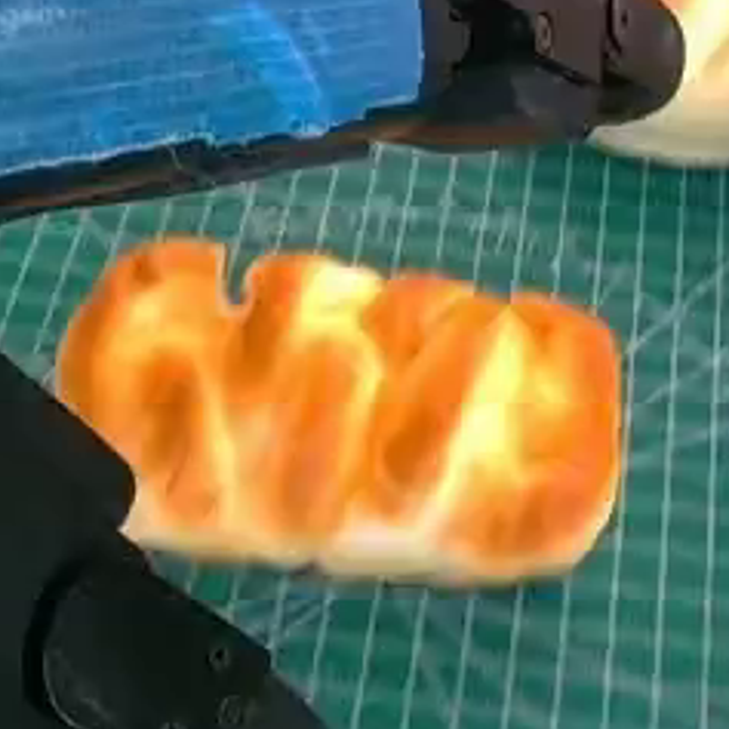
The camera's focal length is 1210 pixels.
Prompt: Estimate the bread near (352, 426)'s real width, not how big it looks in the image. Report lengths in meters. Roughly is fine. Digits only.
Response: 0.06

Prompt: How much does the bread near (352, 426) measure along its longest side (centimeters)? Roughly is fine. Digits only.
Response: 10

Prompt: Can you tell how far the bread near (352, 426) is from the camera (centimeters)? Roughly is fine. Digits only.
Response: 22

